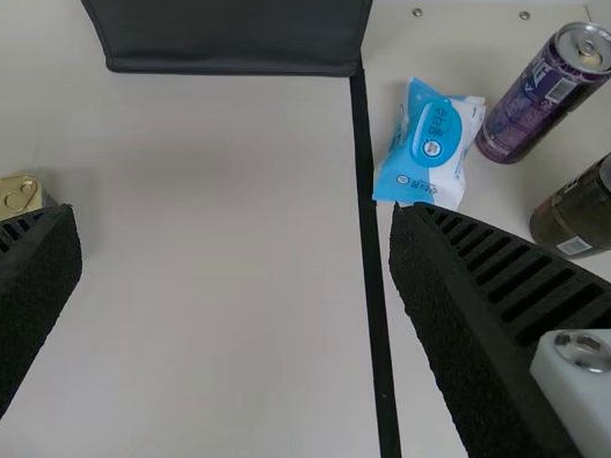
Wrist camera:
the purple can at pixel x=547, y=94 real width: 5.4 cm
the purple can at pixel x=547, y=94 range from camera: 39.7 cm
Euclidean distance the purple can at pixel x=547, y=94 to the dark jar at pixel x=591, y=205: 10.2 cm
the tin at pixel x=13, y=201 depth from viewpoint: 42.1 cm
